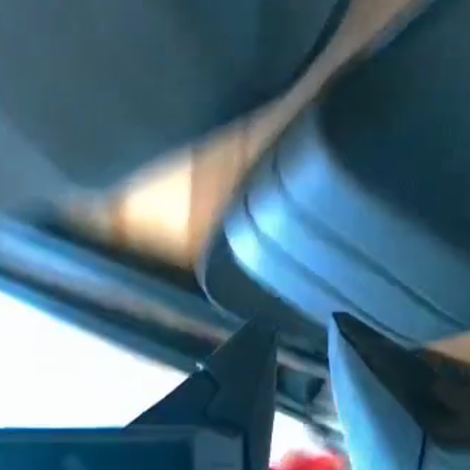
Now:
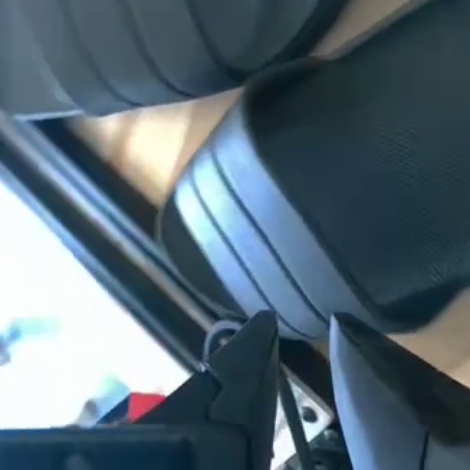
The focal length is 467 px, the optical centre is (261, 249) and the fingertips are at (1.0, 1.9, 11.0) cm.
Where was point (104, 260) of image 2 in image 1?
[130, 328]
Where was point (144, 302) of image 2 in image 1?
[193, 357]
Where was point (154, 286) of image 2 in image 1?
[203, 340]
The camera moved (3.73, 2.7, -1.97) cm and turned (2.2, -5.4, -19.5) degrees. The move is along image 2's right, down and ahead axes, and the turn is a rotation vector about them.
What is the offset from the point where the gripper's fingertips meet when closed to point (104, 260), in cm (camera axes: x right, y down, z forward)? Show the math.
Same point in image 1: (130, 328)
Lens distortion: small
Corrected for the turn = (130, 328) rotated by (-2.2, 5.4, 19.5) degrees = (154, 304)
Shift in x = 154 - 104 = 50 px
Pixels from centre = 154 - 261 = -107 px
Depth = (focal length * move right - pixels from centre * move ahead) / shift = (467 * 3.73 - (-107) * (-1.97)) / 50 = (1741.91 - 210.79) / 50 = 1531.12 / 50 = 30.6 cm
Right of the camera = (x - centre x) * depth / focal length = (104 - 261) * 30.6 / 467 = -10.3 cm
Down from the camera = (y - centre y) * depth / focal length = (260 - 249) * 30.6 / 467 = 0.7 cm
From the fingertips = (right, down, depth) - fingertips = (-10.3, 0.7, 30.6) - (1.0, 1.9, 11.0) = (-11.3, -1.2, 19.6) cm
Between the fingers? no
